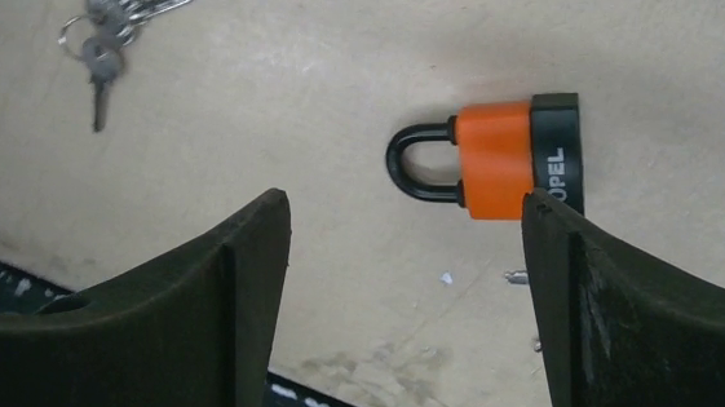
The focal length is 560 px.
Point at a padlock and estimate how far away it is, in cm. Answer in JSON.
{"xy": [517, 137], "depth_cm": 18.7}
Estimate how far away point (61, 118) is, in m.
0.243
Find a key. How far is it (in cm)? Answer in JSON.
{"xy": [102, 60], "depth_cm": 22.4}
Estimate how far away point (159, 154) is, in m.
0.241
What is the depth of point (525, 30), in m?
0.193
